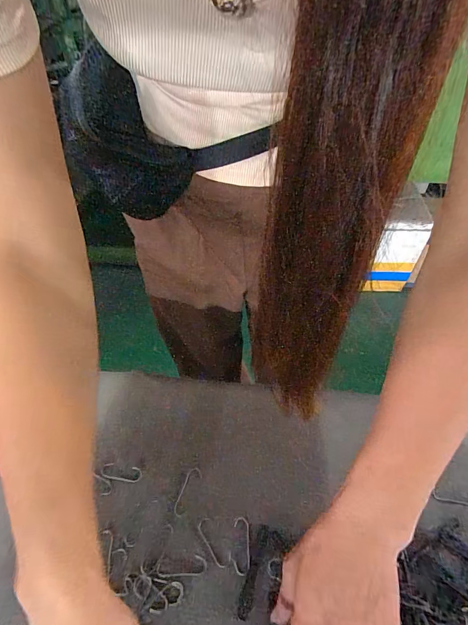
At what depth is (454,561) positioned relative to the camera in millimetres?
299

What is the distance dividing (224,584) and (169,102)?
0.436 m

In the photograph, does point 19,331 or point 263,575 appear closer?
point 19,331

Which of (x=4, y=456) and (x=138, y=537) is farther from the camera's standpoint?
(x=138, y=537)

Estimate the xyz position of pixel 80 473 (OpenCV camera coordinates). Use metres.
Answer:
(-0.096, 0.100, 0.217)

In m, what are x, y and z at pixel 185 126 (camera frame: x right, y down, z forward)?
(-0.047, -0.181, 0.339)

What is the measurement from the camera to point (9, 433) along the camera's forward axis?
0.212m

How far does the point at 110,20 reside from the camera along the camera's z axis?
203 millimetres

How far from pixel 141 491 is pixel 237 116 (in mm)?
366

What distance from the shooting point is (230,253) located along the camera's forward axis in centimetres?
46.6

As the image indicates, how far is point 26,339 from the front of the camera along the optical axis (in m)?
0.222

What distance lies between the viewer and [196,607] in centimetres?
28.7

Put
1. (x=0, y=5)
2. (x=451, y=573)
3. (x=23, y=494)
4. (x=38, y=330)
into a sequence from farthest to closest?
(x=451, y=573), (x=38, y=330), (x=23, y=494), (x=0, y=5)

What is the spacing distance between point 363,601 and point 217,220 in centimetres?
37.5

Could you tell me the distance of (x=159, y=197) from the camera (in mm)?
393

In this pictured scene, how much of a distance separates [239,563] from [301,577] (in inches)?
3.67

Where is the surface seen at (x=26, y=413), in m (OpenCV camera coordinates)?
(-0.129, 0.062, 0.215)

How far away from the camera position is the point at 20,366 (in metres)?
0.219

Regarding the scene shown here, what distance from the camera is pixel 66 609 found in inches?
7.47

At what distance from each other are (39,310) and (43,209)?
66mm

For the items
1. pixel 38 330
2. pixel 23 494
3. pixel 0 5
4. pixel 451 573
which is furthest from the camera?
pixel 451 573

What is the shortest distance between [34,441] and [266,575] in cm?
22.6

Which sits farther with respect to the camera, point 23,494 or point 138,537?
point 138,537
